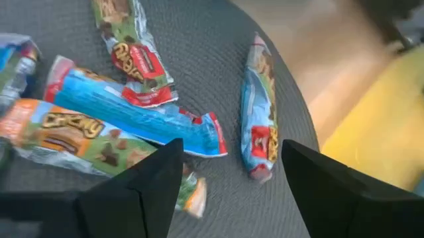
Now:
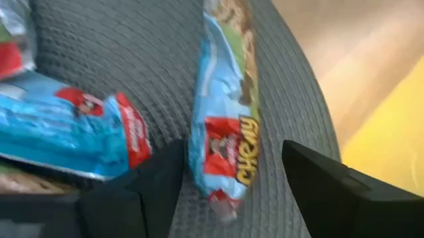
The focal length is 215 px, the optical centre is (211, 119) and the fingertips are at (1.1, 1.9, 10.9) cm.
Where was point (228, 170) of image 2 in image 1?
[263, 155]
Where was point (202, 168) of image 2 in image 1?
[251, 154]
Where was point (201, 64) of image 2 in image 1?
[244, 95]
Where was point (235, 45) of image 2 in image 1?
[267, 87]
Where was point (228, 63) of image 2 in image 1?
[264, 97]
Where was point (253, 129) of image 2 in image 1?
[275, 133]
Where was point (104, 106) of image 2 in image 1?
[203, 119]
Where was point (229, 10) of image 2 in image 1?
[263, 66]
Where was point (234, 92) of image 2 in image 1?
[266, 113]
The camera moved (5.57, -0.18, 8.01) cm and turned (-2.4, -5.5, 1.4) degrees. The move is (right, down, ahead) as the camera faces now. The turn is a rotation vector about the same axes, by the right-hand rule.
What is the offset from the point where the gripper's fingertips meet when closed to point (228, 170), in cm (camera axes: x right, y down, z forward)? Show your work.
In image 1: (263, 155)
Lens distortion: small
Corrected for the turn = (263, 155) rotated by (2.4, 5.5, -1.4) degrees = (286, 145)
Shift in x = 286 − 228 = 58 px
Pixels from centre = 286 − 211 = 75 px
Depth = (focal length × move right − pixels from centre × move ahead) / shift = (215 × 5.57 − 75 × 8.01) / 58 = (1197.55 − 600.75) / 58 = 596.8 / 58 = 10.3 cm
Right of the camera = (x − centre x) × depth / focal length = (228 − 211) × 10.3 / 215 = 0.8 cm
Down from the camera = (y − centre y) × depth / focal length = (170 − 119) × 10.3 / 215 = 2.4 cm
From the fingertips = (right, down, depth) − fingertips = (0.8, 2.4, 10.3) − (1.1, 1.9, 10.9) = (-0.3, 0.5, -0.6) cm
Between the fingers? yes
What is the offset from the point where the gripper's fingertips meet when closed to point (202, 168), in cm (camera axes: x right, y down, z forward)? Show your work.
In image 1: (251, 154)
Lens distortion: small
Corrected for the turn = (251, 154) rotated by (2.4, 5.5, -1.4) degrees = (273, 144)
Shift in x = 273 − 202 = 71 px
Pixels from centre = 273 − 211 = 62 px
Depth = (focal length × move right − pixels from centre × move ahead) / shift = (215 × 5.57 − 62 × 8.01) / 71 = (1197.55 − 496.62) / 71 = 700.93 / 71 = 9.9 cm
Right of the camera = (x − centre x) × depth / focal length = (202 − 211) × 9.9 / 215 = -0.4 cm
Down from the camera = (y − centre y) × depth / focal length = (168 − 119) × 9.9 / 215 = 2.3 cm
From the fingertips = (right, down, depth) − fingertips = (-0.4, 2.3, 9.9) − (1.1, 1.9, 10.9) = (-1.5, 0.4, -1.0) cm
Between the fingers? yes
